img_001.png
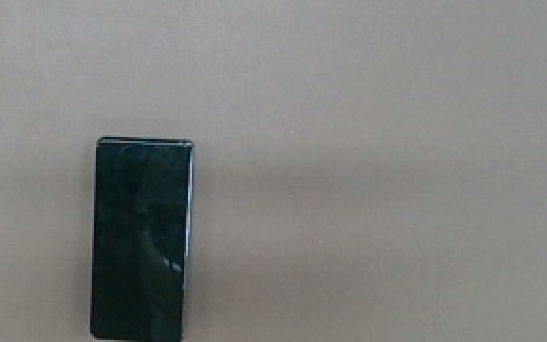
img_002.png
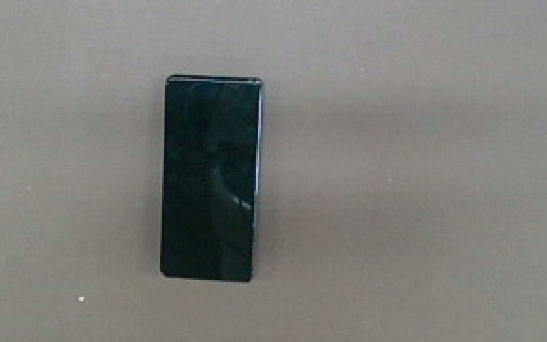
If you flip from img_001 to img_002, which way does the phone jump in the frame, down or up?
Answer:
up
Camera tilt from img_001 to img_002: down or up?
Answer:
down
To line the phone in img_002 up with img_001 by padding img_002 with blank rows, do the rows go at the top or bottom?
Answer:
top
